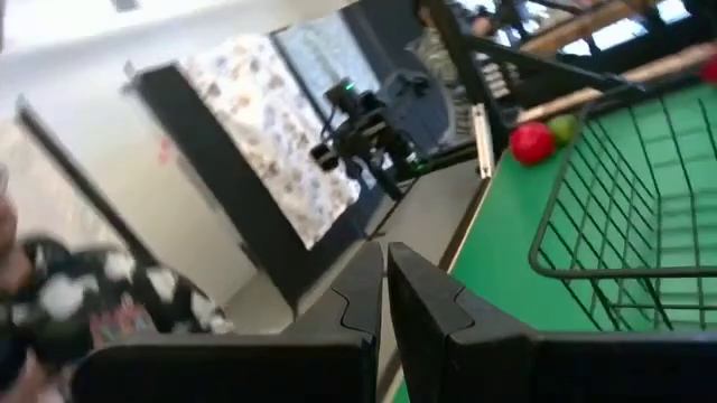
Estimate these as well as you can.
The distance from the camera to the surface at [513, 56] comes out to 67.2 cm.
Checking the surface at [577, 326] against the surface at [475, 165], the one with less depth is the surface at [577, 326].
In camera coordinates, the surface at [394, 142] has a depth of 90.4 cm.
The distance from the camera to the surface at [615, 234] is 37.5 cm.
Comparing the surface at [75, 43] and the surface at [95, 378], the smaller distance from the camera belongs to the surface at [95, 378].
